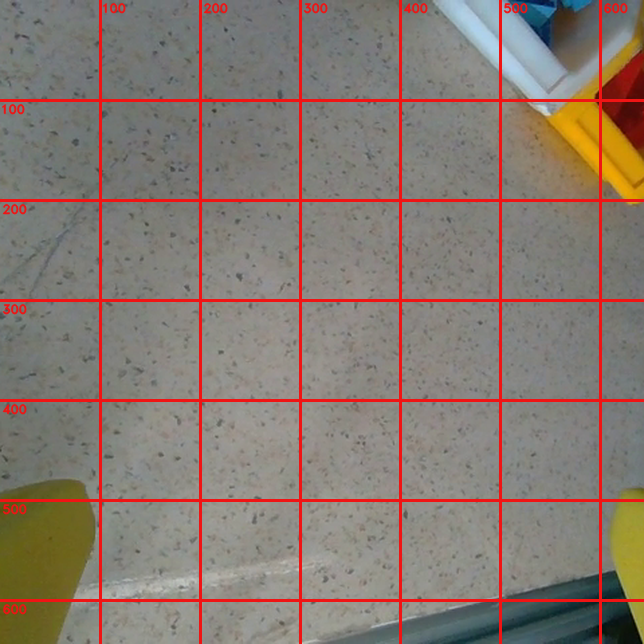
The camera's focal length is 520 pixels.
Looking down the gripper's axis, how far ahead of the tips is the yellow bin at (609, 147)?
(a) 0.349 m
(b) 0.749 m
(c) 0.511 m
(a)
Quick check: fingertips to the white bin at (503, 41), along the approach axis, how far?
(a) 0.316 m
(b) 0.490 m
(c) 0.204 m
(a)
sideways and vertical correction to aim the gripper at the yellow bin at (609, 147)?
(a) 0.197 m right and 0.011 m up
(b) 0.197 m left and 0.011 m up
(a)
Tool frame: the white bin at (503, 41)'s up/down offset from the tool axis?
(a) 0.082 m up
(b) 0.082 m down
(a)
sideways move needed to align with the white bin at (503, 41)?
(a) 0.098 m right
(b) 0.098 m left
(a)
